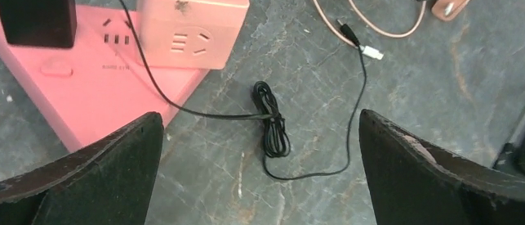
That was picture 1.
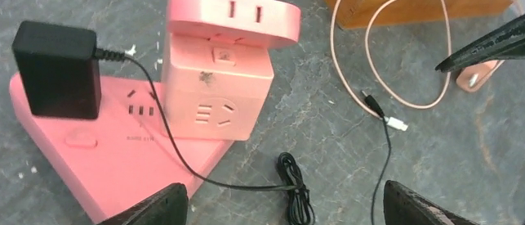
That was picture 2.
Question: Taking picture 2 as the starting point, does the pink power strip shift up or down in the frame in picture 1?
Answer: up

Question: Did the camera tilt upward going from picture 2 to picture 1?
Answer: no

